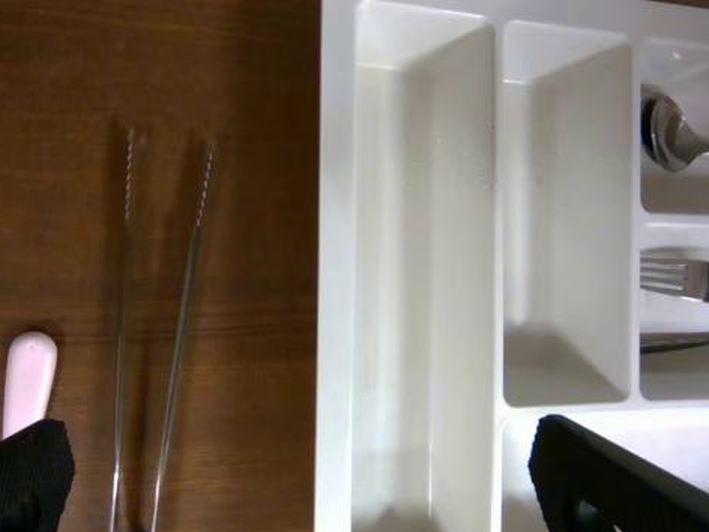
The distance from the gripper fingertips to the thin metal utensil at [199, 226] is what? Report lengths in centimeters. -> Approx. 18.5 centimetres.
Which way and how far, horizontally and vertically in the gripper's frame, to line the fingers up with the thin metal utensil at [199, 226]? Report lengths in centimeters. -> Left by 5.6 centimetres, down by 2.1 centimetres.
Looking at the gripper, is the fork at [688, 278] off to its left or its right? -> Right.
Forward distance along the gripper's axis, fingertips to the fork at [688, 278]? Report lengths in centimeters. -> Approx. 19.9 centimetres.
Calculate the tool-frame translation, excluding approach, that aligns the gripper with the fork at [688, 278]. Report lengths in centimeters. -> Right by 24.0 centimetres, down by 6.4 centimetres.
